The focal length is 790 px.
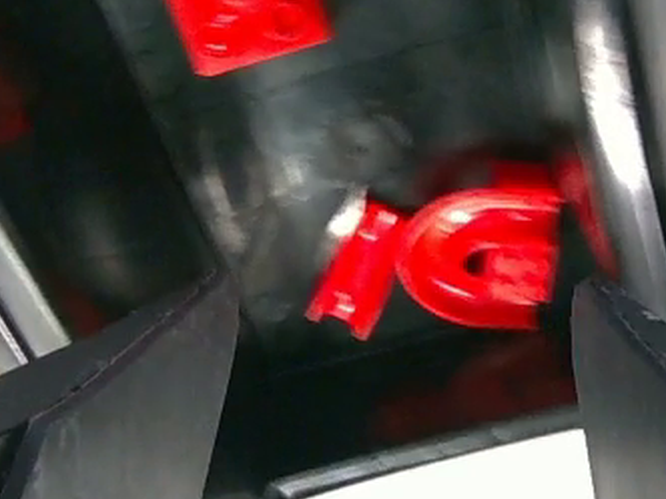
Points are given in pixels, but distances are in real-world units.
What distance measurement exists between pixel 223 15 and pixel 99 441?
0.378 feet

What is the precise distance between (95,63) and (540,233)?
116 mm

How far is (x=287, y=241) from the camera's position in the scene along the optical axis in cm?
22.6

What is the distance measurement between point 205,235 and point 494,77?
9.2cm

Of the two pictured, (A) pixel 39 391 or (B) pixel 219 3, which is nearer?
(A) pixel 39 391

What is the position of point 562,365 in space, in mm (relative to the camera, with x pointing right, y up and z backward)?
(63, -32, -210)

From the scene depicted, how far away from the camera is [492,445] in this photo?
0.209 m

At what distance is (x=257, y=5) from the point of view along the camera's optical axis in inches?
7.09

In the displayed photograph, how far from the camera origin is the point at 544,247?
196 millimetres

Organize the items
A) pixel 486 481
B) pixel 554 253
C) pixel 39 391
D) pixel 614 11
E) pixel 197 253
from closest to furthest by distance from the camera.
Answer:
pixel 39 391, pixel 614 11, pixel 554 253, pixel 197 253, pixel 486 481

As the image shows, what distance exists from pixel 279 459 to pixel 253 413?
0.017m

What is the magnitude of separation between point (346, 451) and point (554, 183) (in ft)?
0.302

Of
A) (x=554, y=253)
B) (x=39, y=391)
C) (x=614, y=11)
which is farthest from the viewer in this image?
(x=554, y=253)

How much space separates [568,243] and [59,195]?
0.122 meters

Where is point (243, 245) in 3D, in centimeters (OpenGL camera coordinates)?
(-2.5, 0.1, -22.8)

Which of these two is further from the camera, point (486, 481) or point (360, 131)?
point (486, 481)

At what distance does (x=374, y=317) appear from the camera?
21.4 centimetres

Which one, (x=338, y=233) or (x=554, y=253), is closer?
(x=554, y=253)

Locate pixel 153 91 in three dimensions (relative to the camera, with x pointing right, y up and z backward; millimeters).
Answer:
(-46, 41, -208)

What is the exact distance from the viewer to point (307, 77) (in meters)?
0.202

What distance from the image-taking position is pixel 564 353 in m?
0.212

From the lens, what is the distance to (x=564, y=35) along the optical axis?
0.123 metres

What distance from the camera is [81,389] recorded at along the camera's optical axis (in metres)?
0.094
